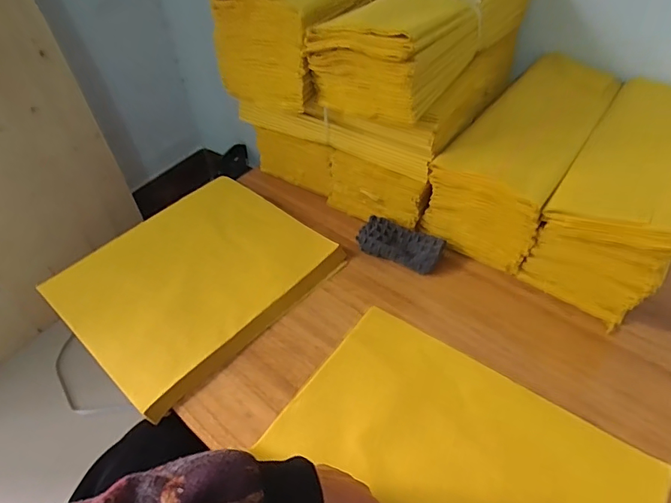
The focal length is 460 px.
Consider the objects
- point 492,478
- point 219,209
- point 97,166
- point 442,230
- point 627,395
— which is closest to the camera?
point 492,478

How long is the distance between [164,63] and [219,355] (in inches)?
38.99

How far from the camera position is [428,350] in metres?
0.495

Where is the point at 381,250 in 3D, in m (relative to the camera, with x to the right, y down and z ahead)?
(0.059, -0.001, 0.589)

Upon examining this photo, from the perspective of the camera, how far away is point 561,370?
484 mm

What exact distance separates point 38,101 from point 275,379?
2.690ft

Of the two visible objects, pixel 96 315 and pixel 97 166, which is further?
pixel 97 166

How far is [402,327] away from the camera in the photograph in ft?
1.702

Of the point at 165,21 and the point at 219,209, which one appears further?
the point at 165,21

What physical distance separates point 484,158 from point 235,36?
338 millimetres

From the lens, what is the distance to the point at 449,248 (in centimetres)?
60.5

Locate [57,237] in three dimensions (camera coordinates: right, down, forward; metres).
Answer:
(-0.613, -0.031, 1.013)

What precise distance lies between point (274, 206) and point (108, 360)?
0.295m

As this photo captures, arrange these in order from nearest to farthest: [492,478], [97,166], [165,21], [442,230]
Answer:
[492,478] → [442,230] → [97,166] → [165,21]

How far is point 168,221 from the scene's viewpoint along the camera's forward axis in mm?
654

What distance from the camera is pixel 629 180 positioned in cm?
49.6

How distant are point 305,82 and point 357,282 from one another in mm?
252

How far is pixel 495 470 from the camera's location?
0.410 m

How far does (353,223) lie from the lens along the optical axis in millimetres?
658

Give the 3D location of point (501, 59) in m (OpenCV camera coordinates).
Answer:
(0.243, -0.280, 0.670)

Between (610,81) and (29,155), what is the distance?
104.7 centimetres

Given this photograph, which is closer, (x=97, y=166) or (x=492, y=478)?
(x=492, y=478)

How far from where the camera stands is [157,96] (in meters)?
1.227
